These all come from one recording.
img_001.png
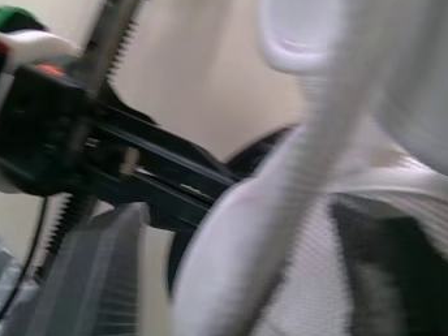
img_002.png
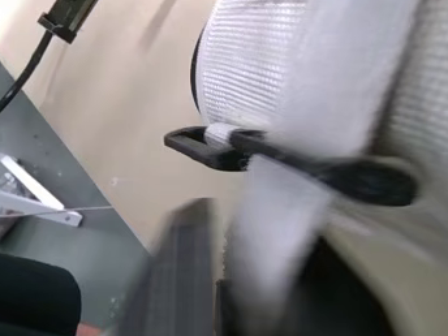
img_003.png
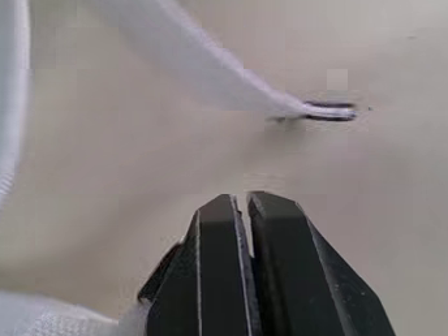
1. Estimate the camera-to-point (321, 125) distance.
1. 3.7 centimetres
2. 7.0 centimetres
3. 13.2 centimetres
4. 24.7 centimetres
3. 13.2 centimetres
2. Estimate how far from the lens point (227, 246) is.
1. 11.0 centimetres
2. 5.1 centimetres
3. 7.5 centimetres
3. 7.5 centimetres
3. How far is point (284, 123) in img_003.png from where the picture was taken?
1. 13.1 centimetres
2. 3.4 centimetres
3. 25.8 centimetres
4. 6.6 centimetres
1. 13.1 centimetres
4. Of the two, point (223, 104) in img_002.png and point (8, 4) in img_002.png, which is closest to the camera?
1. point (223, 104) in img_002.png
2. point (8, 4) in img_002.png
1. point (223, 104) in img_002.png
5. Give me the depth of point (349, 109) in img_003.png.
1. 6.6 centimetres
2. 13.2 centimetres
2. 13.2 centimetres
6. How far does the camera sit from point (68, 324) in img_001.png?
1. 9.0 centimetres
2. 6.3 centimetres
2. 6.3 centimetres
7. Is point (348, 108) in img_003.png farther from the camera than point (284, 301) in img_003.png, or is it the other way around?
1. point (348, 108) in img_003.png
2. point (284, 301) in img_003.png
1. point (348, 108) in img_003.png
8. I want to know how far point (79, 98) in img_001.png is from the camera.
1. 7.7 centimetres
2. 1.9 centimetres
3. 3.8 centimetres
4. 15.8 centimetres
4. 15.8 centimetres
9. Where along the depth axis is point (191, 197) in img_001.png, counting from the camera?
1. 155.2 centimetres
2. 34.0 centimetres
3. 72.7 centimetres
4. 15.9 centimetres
4. 15.9 centimetres
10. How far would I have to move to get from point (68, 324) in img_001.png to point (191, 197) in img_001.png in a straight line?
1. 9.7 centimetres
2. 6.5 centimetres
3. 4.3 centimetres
1. 9.7 centimetres
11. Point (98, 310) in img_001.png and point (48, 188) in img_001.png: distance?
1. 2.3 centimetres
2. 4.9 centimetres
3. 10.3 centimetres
3. 10.3 centimetres
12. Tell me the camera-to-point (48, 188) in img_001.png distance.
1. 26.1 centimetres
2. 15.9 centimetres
2. 15.9 centimetres
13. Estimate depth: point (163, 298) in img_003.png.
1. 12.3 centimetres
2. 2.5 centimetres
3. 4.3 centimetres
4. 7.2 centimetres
4. 7.2 centimetres
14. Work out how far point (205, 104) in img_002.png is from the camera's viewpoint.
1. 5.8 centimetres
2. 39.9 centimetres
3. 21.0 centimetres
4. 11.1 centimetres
4. 11.1 centimetres
